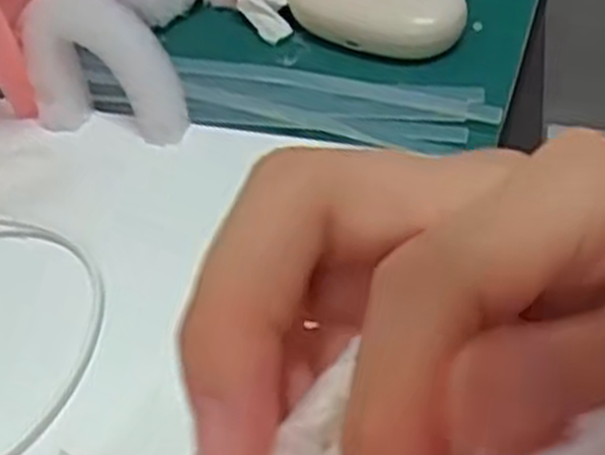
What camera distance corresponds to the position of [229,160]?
44.9cm

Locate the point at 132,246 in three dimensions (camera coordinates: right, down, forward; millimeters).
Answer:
(-73, 9, 421)

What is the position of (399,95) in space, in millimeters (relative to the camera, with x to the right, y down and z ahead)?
(48, -64, 462)

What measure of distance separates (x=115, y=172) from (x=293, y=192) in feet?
1.113

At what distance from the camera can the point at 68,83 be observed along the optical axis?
0.475 m

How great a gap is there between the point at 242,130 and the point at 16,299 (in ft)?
0.427

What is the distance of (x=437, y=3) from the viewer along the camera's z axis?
1.612 feet

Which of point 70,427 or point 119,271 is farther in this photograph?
point 119,271

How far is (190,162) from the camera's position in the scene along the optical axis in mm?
454

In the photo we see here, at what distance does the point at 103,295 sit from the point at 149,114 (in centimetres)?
10.2

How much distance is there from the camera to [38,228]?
0.429 metres

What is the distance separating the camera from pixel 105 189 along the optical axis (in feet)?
1.475

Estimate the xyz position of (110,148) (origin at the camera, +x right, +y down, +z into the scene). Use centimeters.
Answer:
(-9.2, -3.8, 47.1)

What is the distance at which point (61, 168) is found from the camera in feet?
1.523

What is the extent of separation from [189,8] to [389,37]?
12.5 cm

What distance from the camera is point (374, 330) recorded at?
0.116 metres

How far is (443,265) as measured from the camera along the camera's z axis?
4.59 inches

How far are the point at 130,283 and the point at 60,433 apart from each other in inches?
3.01

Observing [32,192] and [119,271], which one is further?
[32,192]

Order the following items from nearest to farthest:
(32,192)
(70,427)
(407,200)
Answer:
(407,200), (70,427), (32,192)

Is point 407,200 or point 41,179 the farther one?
point 41,179

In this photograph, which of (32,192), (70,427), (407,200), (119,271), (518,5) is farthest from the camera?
(518,5)

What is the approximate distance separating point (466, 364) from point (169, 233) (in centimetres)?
33.3
